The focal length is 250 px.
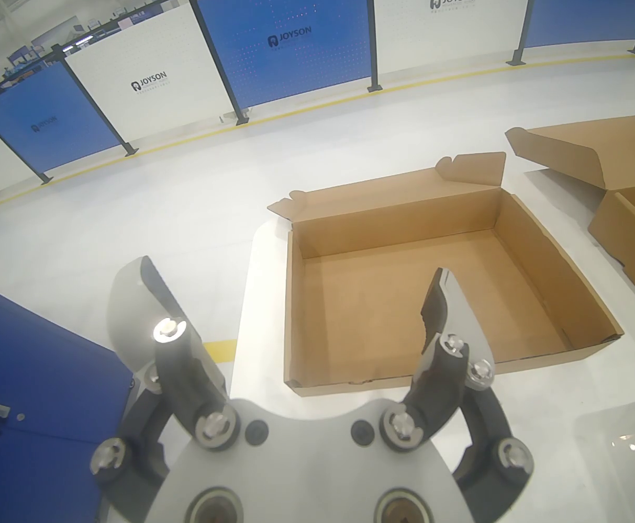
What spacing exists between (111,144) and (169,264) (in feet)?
8.357

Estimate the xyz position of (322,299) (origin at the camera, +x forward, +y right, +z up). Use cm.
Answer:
(36.1, 0.7, -5.4)

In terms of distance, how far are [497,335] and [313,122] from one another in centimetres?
263.5

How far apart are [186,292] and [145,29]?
259.6 cm

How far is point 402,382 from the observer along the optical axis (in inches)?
9.74

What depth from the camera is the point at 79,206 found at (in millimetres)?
2357

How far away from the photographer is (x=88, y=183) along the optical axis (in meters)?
2.689

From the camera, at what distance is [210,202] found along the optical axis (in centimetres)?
191.7

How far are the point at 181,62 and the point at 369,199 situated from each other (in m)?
3.058

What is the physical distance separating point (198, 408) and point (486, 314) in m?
0.340

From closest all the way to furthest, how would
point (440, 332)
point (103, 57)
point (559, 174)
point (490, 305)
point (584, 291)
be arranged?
1. point (440, 332)
2. point (584, 291)
3. point (490, 305)
4. point (559, 174)
5. point (103, 57)

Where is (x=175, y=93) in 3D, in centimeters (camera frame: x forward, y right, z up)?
(257.9, -154.0, 182.0)

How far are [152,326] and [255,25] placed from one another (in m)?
3.089

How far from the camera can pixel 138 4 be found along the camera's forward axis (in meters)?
2.056

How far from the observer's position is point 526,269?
32.2 centimetres

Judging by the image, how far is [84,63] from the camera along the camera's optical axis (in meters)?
2.219

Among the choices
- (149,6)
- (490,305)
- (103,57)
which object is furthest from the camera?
(103,57)

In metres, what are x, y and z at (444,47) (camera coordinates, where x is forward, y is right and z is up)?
(2.410, 1.300, 2.185)

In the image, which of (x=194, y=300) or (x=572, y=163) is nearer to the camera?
(x=572, y=163)

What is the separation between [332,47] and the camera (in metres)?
2.370

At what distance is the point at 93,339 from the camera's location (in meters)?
1.292

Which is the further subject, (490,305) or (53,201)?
(53,201)

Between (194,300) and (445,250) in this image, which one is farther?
(194,300)
